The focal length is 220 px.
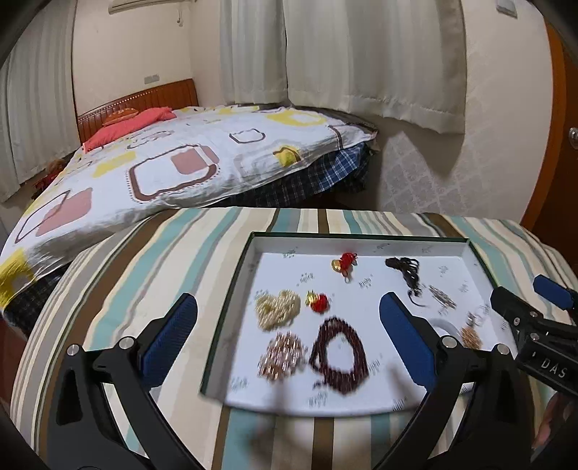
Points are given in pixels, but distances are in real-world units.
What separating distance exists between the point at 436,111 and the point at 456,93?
0.118m

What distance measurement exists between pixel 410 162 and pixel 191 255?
88.3 centimetres

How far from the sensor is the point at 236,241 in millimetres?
335

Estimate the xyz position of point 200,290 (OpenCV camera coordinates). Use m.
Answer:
(-0.113, 0.073, 0.261)

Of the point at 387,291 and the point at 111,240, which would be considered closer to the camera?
the point at 387,291

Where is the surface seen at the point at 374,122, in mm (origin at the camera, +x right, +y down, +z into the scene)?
(372, -483, 831)

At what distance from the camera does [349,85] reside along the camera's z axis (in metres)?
0.710

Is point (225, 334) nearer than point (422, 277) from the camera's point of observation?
Yes

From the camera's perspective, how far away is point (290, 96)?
104.4 cm

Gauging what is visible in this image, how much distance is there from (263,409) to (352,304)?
15.0 centimetres

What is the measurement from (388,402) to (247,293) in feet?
0.651

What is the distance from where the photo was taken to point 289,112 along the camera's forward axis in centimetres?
95.6

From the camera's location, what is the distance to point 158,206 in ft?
1.469

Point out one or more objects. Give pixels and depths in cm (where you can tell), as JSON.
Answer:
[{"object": "black cord", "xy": [406, 271]}, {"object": "striped cloth", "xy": [152, 253], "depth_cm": 32.0}, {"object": "red charm", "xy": [319, 302], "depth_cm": 23.5}, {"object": "red tassel", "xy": [345, 262], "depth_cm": 27.9}, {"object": "shallow white tray", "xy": [365, 244], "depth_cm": 28.9}]

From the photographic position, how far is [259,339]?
0.209m

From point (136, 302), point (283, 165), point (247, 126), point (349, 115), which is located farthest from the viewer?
point (349, 115)

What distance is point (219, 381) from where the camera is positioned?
0.541 feet

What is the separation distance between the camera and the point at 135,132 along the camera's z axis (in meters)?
1.331
